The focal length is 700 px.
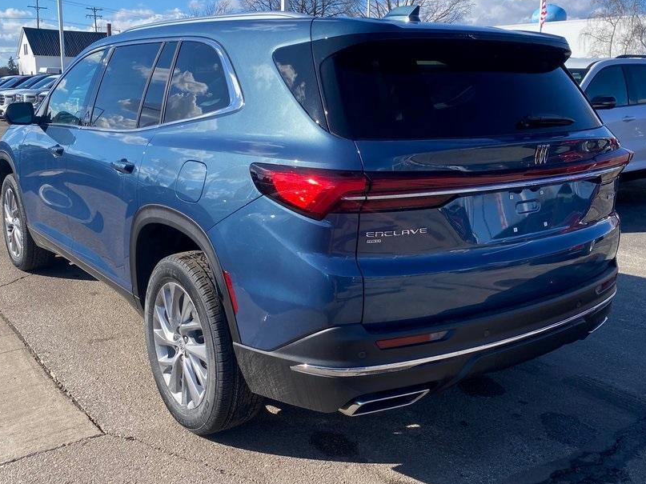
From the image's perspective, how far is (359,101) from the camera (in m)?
2.61

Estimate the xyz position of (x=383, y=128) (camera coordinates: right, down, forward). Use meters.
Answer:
(0.23, -0.42, 2.59)

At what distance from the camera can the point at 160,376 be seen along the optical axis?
3.48m

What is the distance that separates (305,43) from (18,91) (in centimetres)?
2432

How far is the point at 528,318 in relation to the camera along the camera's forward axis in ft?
9.43

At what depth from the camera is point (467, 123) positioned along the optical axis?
2793 mm

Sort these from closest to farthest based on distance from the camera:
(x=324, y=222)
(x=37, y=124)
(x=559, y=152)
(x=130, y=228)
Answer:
1. (x=324, y=222)
2. (x=559, y=152)
3. (x=130, y=228)
4. (x=37, y=124)

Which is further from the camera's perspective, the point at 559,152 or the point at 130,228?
the point at 130,228

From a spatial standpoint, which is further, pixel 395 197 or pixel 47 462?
pixel 47 462

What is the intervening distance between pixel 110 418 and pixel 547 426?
7.13 feet

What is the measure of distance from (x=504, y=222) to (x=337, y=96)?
843mm

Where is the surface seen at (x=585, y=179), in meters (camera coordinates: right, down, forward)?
(1.18, -0.28, 3.12)

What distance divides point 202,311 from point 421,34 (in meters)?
1.47

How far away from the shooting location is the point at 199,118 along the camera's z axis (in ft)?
10.5

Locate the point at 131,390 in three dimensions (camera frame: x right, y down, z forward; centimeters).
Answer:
(-104, 80, 378)

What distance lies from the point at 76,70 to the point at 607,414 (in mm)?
3980

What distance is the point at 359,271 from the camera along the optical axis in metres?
2.48

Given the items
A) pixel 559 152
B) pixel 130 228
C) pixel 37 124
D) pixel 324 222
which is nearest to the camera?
pixel 324 222

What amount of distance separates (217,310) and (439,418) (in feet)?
4.41

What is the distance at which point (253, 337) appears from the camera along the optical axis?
2.74 metres

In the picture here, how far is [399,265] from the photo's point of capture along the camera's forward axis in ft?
8.33

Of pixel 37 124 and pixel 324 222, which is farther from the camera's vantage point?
pixel 37 124

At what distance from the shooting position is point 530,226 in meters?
2.89
